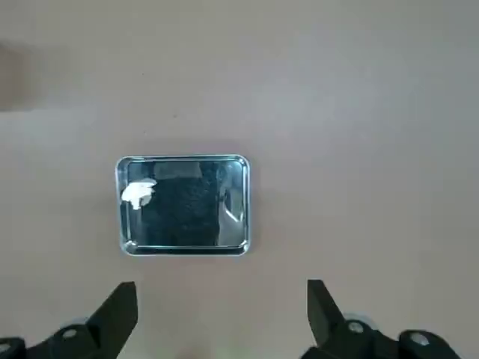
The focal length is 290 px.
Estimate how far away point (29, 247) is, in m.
0.618
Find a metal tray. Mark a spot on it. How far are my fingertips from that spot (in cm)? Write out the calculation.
Where the fingertips would meet: at (224, 282), depth ~ 15.6 cm
Metal tray: at (183, 205), depth ~ 58.9 cm
Forward = object depth - fingertip depth = 58.9 - 15.6 = 43.3 cm
Right of the fingertips ~ -10.7 cm
Down from the fingertips ~ -0.5 cm
Straight-line distance = sqrt(forward**2 + right**2 + down**2) = sqrt(43.3**2 + (-10.7)**2 + (-0.5)**2) = 44.6 cm
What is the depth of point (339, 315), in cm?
11.0
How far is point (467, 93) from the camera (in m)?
0.542
